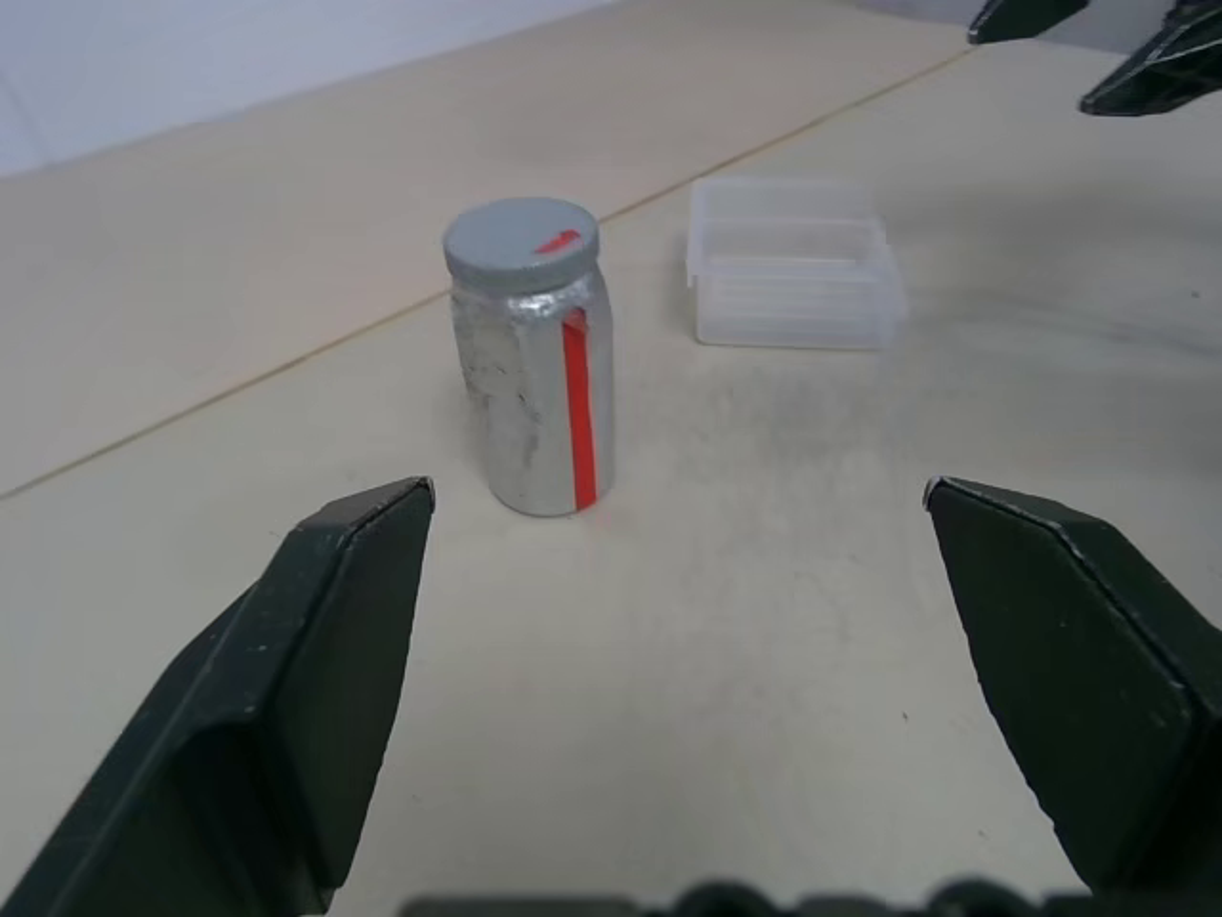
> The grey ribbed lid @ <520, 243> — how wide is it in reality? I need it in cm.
4.5
